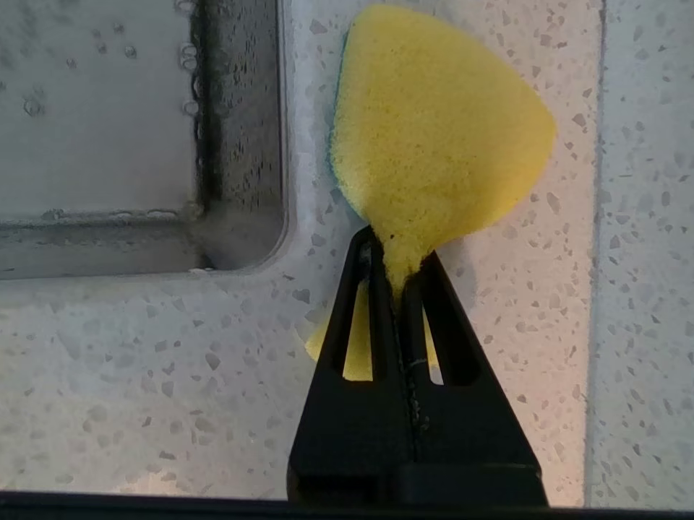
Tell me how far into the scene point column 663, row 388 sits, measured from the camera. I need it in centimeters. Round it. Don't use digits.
fourteen centimetres
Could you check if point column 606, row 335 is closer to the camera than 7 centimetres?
no
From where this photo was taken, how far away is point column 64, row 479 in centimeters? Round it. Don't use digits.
eleven centimetres
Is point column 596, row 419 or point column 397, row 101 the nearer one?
point column 397, row 101
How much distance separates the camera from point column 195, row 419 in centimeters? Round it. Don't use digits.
eleven centimetres
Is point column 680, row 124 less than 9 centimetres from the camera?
no
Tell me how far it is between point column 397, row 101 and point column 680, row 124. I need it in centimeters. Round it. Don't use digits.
nine centimetres
